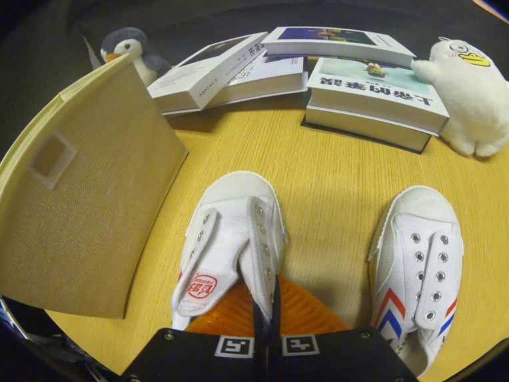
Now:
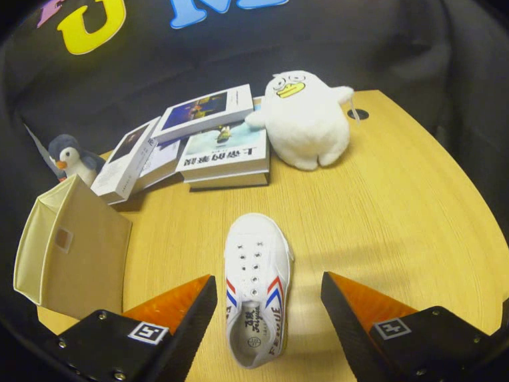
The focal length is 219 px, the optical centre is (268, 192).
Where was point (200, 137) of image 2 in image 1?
[338, 62]
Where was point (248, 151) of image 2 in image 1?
[422, 99]
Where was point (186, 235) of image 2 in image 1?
[289, 190]
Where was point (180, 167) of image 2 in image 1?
[313, 83]
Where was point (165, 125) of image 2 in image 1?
[281, 37]
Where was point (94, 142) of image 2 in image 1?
[160, 55]
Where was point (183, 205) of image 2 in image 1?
[289, 141]
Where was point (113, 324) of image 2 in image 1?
on the gripper
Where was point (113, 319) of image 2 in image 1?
on the gripper
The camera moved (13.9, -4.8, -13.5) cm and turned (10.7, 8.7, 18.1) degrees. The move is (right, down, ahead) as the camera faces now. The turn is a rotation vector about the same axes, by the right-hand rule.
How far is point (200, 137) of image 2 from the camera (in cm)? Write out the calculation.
Same point in image 1: (338, 62)
Lens distortion: too large to triangulate
Depth ≈ 42.9 cm
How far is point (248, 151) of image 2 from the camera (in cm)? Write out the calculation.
Same point in image 1: (422, 99)
Lens distortion: too large to triangulate
Depth ≈ 36.3 cm
